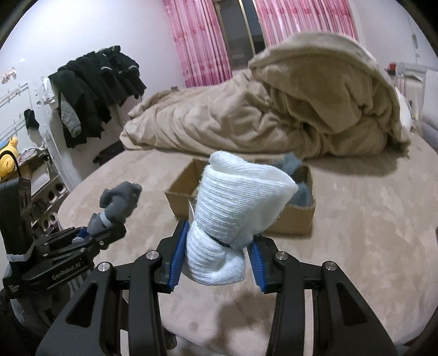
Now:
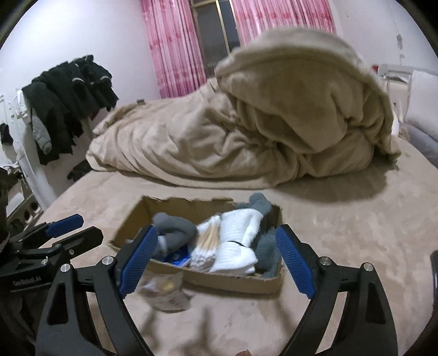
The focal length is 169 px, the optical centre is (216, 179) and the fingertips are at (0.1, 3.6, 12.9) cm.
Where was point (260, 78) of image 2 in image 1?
[291, 70]
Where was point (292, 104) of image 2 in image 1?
[315, 91]
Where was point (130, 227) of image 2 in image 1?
[179, 186]
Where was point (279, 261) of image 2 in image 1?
[311, 199]
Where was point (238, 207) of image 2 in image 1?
[277, 165]
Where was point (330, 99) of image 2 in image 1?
[344, 88]
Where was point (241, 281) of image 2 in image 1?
[284, 211]
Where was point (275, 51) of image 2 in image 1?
[303, 50]
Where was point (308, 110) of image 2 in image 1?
[328, 96]
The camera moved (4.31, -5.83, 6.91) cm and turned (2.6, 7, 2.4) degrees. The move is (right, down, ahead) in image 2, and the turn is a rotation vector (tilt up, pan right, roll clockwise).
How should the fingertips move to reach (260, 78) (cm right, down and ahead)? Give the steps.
In image 1: (291, 70)
Lens distortion: too large to triangulate
Depth by eye ≈ 24.7 cm
Right of the camera ≈ 7.6 cm
Down from the camera ≈ -17.3 cm
Offset = (right, down, depth) − fingertips = (7.6, -17.3, 24.7) − (0.1, 3.6, 12.9) = (7.5, -20.9, 11.8) cm
Is that point where the fingertips would close? no
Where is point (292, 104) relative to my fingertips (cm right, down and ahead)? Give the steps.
In image 1: (315, 91)
Lens distortion: too large to triangulate
Depth by eye ≈ 24.6 cm
Right of the camera ≈ 12.9 cm
Down from the camera ≈ -12.7 cm
Offset = (right, down, depth) − fingertips = (12.9, -12.7, 24.6) − (0.1, 3.6, 12.9) = (12.8, -16.3, 11.7) cm
Is that point where the fingertips would close? no
